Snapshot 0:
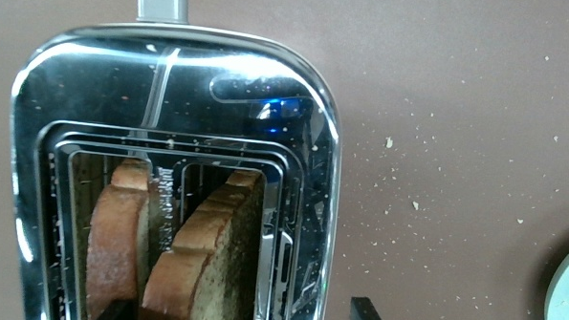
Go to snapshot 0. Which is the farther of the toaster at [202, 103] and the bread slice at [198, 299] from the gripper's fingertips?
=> toaster
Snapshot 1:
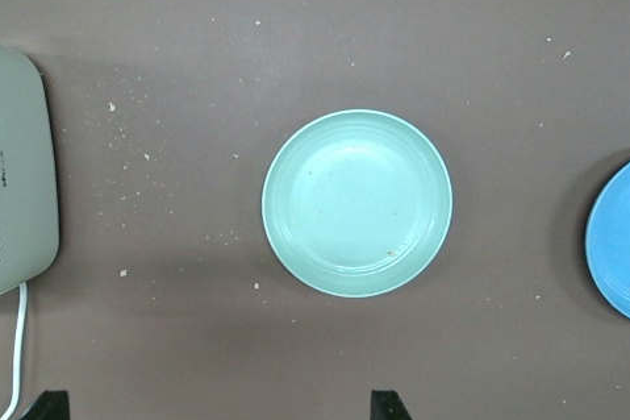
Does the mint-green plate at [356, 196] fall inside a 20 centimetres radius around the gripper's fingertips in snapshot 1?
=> no
